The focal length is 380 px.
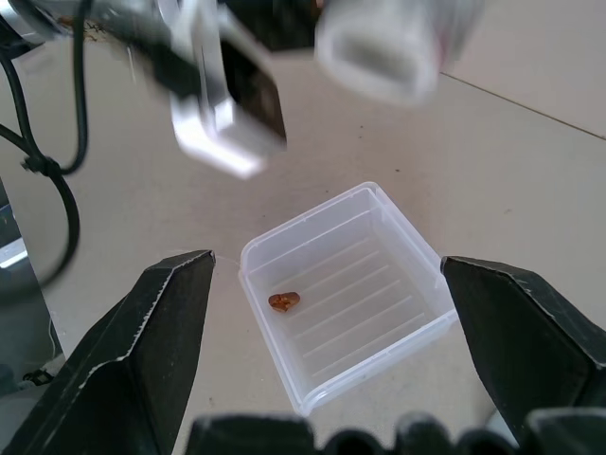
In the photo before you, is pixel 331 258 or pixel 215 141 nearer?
pixel 215 141

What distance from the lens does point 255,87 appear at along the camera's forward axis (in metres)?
0.153

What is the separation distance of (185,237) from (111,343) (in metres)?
0.254

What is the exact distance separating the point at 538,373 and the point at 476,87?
0.323 m

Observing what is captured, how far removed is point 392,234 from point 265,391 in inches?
5.22

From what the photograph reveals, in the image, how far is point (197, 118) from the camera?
0.459 feet

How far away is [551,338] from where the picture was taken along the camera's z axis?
0.208 ft

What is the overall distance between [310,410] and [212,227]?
0.161 m

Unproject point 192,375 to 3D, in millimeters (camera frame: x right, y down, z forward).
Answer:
(-24, 33, 84)

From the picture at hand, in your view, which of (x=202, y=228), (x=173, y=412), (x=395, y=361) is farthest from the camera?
(x=202, y=228)

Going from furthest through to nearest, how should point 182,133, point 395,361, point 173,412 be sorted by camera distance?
1. point 395,361
2. point 182,133
3. point 173,412

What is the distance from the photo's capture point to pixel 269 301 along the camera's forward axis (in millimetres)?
251

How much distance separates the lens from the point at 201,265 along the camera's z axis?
9.2 cm

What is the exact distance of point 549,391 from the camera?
0.213ft

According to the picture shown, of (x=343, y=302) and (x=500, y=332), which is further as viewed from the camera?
(x=343, y=302)

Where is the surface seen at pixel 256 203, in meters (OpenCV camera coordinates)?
(-0.036, -0.020, 0.309)

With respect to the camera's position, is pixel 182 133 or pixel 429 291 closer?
pixel 182 133

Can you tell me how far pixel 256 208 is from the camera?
1.006 feet

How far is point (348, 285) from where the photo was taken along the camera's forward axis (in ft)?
0.833

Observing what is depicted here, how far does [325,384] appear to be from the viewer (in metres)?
0.207

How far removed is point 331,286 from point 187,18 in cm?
17.9

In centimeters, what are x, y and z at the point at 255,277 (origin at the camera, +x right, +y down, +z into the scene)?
(-3.2, 3.6, 27.1)

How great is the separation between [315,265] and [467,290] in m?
0.179
